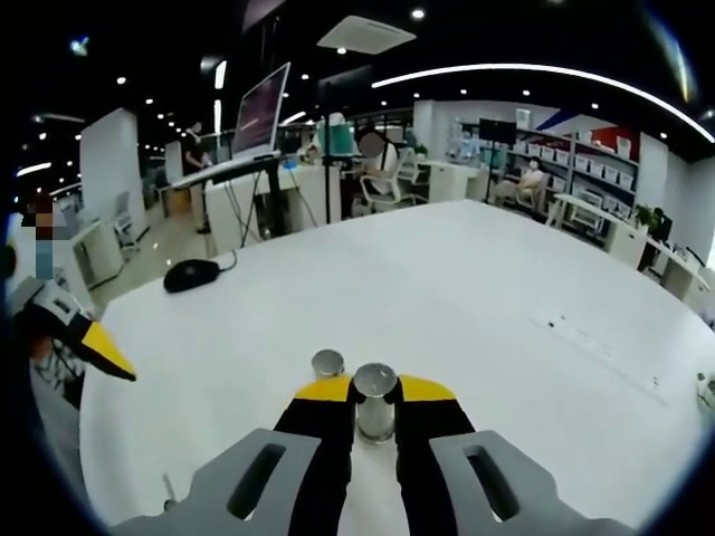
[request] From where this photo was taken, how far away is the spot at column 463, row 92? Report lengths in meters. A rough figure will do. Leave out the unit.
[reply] 4.0
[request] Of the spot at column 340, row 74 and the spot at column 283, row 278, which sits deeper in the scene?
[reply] spot at column 340, row 74
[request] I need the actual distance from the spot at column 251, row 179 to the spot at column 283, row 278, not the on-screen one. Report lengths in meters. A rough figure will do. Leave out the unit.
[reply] 1.7
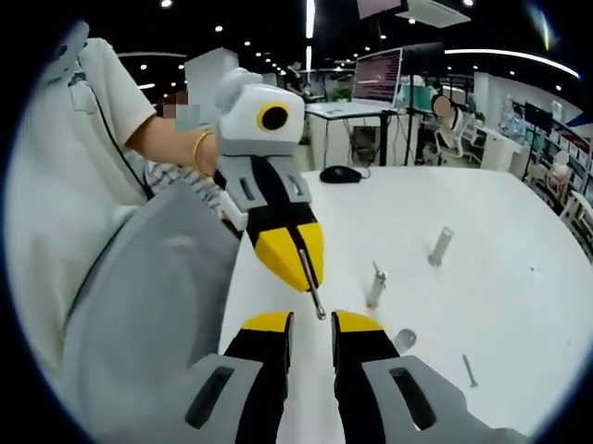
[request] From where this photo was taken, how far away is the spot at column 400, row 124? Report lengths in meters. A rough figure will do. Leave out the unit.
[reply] 1.6
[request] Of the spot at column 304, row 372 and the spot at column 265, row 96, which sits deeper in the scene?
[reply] spot at column 304, row 372
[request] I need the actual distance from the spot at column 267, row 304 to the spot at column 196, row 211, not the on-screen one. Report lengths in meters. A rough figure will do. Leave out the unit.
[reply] 0.2
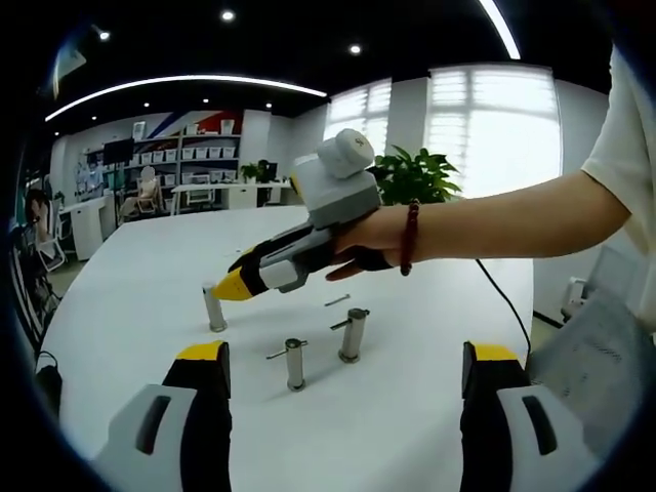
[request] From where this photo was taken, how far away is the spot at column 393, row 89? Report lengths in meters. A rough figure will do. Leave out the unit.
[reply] 2.6
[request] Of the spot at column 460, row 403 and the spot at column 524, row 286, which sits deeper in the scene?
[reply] spot at column 524, row 286
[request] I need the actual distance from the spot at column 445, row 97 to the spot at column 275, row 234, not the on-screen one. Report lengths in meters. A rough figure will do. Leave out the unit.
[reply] 2.8
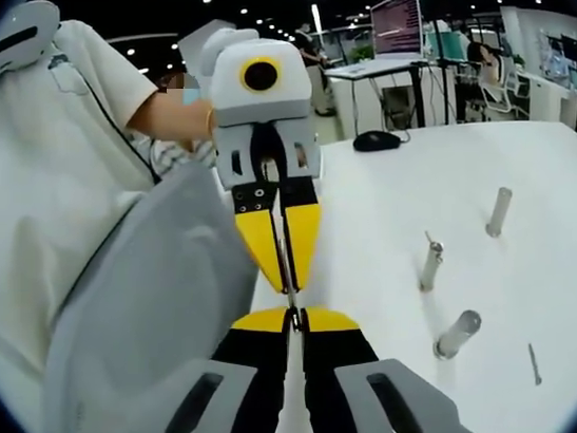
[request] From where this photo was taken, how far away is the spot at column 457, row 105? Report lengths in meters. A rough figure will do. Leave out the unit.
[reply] 1.5
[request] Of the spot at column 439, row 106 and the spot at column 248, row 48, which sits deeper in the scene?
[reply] spot at column 439, row 106
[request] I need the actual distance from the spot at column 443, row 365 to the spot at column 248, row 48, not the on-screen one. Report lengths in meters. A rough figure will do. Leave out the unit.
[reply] 0.3
